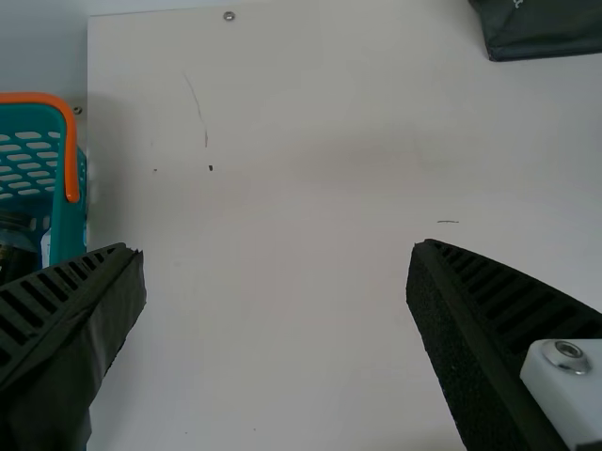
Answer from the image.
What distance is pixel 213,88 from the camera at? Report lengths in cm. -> About 42.0 cm
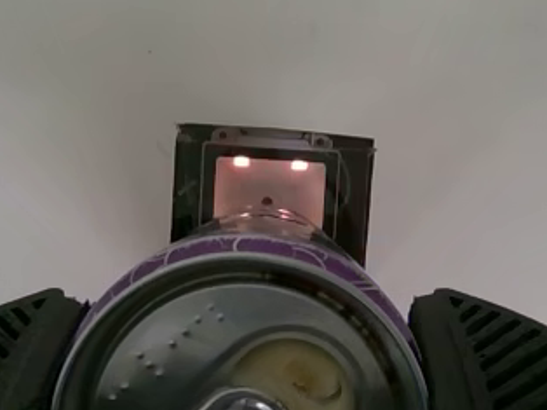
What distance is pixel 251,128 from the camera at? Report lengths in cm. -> About 24.4 cm
